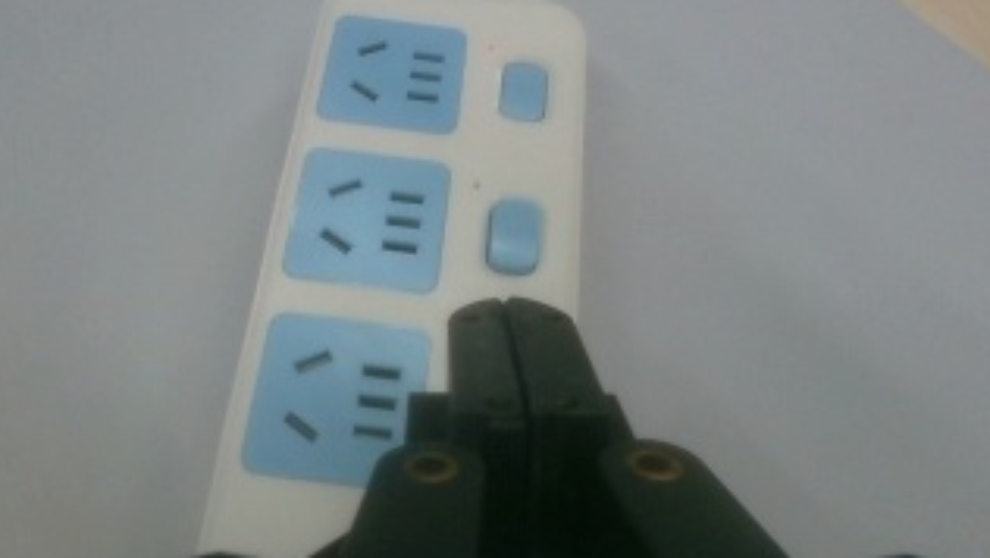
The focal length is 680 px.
Question: How wide is the blue switch, for grasping purposes?
Answer: 12 mm.

Question: How far does the power strip lie from the point of view of this shot?
[1] 165 mm [2] 571 mm [3] 307 mm
Answer: 1

Question: what's the real distance the blue switch seen at [509, 239] to the power strip seen at [390, 139]
[1] 93 mm [2] 60 mm [3] 39 mm
Answer: 3

